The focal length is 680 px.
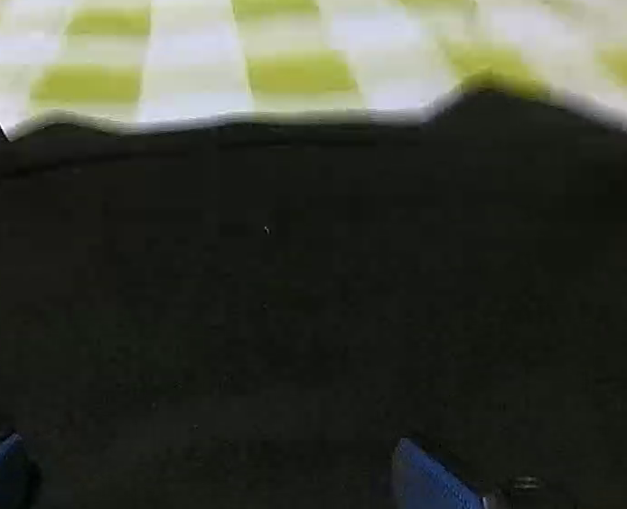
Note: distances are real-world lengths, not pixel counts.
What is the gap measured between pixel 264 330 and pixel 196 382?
0.021 m

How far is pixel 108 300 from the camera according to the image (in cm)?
16.5

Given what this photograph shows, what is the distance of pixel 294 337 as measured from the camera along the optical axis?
162 mm

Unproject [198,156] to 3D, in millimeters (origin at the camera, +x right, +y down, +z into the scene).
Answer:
(-35, -30, 201)

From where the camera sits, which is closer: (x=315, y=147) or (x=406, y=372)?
(x=406, y=372)

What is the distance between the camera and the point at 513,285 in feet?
0.564

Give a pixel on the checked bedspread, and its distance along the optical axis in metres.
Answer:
(166, 20), 0.408 metres

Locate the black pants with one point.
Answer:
(294,310)

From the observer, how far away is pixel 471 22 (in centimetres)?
40.4

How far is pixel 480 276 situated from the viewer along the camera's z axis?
0.570ft

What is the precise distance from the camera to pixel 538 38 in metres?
0.393

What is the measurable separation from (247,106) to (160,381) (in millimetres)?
184

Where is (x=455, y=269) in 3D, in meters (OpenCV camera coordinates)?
(0.038, 0.004, 0.175)

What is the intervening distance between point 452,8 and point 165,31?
186mm

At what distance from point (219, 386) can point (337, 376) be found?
2.8 cm

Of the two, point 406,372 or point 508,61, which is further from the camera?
point 508,61

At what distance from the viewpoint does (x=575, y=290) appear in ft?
0.561

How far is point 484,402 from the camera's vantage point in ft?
0.501

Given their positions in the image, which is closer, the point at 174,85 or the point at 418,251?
the point at 418,251
